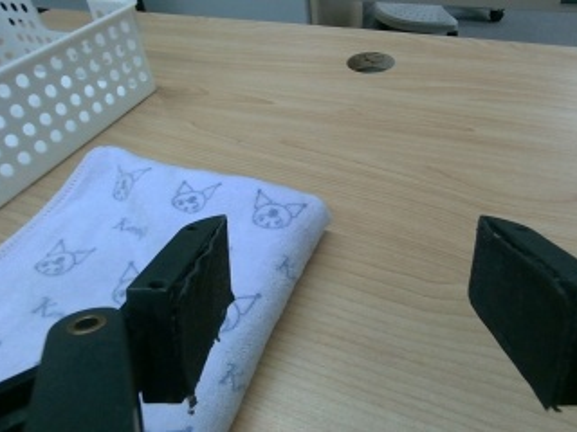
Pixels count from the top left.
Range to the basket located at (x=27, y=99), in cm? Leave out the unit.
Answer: 29.2
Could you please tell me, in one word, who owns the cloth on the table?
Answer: Unknown
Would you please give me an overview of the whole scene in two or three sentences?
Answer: The view looks across a light wood-grain tabletop from between two dark gripper jaws. A folded, pale towel printed with cartoon faces lies on the left, and part of a white basket with round holes stands behind it. A round, dark disc is set in or lying on the table farther back, and part of what looks like a chair is visible beyond the table.
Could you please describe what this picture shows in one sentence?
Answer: A folded white towel with a cartoon character print lies on a light wooden table beside a white perforated basket, with the dark jaws of a gripper in the foreground.
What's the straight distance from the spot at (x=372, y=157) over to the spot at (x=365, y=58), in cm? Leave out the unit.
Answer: 17.1
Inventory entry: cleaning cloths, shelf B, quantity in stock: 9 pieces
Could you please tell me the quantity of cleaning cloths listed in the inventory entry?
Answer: The entry lists 9 pieces.
